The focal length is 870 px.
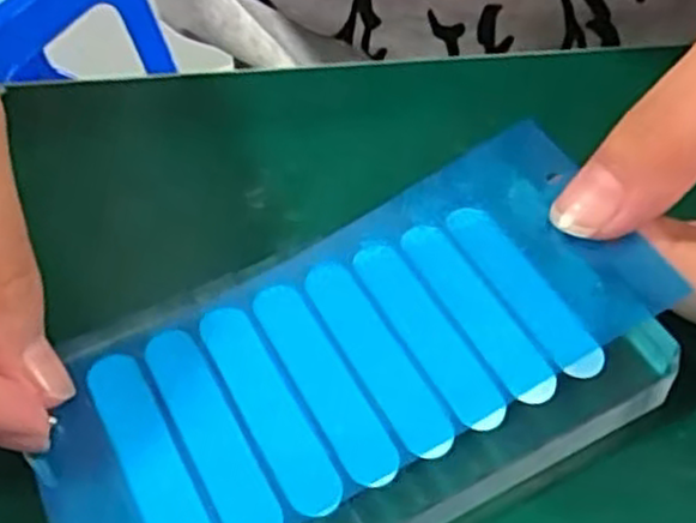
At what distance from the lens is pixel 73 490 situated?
16.0 centimetres

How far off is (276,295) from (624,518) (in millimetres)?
85

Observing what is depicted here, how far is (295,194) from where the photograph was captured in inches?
8.70

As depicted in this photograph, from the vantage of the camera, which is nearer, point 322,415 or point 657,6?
point 322,415

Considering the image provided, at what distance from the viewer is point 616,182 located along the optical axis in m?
0.163

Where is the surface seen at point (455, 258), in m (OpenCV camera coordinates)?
(0.024, -0.001, 0.193)

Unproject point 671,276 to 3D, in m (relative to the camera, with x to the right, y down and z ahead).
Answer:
(0.061, 0.003, 0.161)

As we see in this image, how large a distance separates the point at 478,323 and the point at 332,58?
0.158m

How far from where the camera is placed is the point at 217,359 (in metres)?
0.178

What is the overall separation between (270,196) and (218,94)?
0.042 m

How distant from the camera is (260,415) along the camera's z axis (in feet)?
0.556

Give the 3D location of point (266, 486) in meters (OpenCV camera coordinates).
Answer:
(-0.015, 0.041, 0.159)

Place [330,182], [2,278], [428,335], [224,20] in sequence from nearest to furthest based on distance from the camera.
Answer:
1. [2,278]
2. [428,335]
3. [330,182]
4. [224,20]

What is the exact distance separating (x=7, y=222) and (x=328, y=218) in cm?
7.7

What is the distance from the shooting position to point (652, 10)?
0.287m

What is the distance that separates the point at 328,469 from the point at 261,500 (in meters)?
0.013

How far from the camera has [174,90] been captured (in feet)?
0.829

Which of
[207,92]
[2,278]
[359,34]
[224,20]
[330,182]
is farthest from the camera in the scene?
[224,20]

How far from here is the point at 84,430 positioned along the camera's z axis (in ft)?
0.552

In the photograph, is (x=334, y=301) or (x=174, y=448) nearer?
(x=174, y=448)

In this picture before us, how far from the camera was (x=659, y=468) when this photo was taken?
171 mm

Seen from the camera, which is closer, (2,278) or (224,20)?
(2,278)

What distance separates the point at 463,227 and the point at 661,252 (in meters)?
0.048
